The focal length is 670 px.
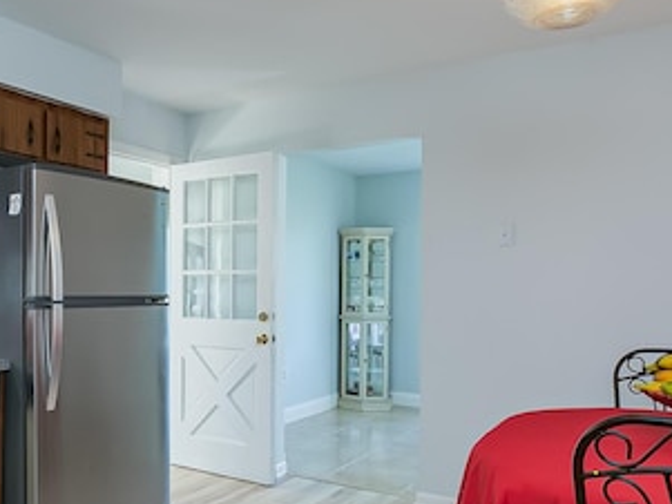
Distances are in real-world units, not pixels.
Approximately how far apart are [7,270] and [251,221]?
6.03ft

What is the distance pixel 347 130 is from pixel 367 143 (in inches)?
5.6

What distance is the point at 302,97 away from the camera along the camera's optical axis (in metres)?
4.18

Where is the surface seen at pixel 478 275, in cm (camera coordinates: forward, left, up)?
(365, -71, -13)

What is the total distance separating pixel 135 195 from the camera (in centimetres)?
291

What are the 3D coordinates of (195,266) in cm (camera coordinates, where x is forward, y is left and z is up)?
(433, 95, -10)

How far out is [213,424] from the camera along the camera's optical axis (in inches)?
161

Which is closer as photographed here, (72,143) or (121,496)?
(121,496)

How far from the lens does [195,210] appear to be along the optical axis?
434 cm

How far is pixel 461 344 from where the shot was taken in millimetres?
3660

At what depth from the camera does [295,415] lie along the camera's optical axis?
5804 mm

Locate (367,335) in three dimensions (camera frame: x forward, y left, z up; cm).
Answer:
(660, -26, -83)

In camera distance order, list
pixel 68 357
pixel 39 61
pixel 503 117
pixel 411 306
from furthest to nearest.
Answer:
pixel 411 306 > pixel 503 117 > pixel 39 61 > pixel 68 357

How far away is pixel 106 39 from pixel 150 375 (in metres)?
1.65

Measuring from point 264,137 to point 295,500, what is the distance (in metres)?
2.22

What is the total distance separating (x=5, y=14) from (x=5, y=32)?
0.25 ft

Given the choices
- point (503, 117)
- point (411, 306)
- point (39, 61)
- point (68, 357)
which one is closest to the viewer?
point (68, 357)

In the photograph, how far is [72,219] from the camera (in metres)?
2.57

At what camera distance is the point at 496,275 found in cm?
361

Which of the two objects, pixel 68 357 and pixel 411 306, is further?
pixel 411 306

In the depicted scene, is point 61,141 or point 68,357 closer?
point 68,357

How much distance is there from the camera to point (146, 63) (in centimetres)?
352

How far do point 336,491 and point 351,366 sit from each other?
2725 mm
